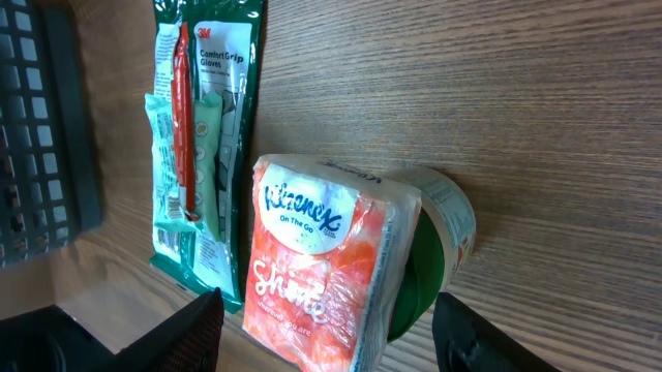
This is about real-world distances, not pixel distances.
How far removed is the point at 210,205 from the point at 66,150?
320mm

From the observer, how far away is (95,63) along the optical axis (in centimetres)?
43.3

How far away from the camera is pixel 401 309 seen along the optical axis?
4.62 inches

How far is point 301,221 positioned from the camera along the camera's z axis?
10.6 centimetres

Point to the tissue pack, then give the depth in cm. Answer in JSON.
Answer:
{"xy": [326, 248], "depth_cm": 10.3}

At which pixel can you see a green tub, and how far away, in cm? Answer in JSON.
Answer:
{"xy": [424, 271], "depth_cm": 12.1}

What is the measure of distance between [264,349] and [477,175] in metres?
0.253

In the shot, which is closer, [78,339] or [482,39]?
[482,39]

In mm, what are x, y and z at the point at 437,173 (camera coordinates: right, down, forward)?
(59, -7, 182)

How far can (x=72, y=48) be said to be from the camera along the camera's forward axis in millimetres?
468

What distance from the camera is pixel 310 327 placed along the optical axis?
0.363 feet

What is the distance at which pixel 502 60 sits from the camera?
162mm

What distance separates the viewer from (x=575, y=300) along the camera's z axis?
0.524 feet

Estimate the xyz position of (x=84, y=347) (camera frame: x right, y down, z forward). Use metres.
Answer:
(-0.940, 0.628, 1.283)

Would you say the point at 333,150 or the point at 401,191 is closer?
the point at 401,191

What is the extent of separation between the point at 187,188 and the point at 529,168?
9.38 inches

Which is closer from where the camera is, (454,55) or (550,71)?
(550,71)

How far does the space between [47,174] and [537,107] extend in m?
0.548

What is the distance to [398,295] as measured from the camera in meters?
0.114
